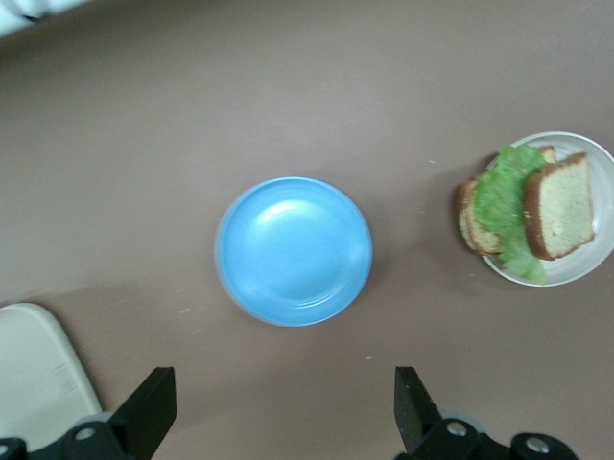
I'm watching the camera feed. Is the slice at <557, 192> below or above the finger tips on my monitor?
above
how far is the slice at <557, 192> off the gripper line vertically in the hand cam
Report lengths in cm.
up: 8.7
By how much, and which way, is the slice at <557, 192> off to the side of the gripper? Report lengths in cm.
right: 28.6
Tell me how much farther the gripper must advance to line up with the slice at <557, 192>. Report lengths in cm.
25.6
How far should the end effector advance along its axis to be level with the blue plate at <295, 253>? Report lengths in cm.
33.3
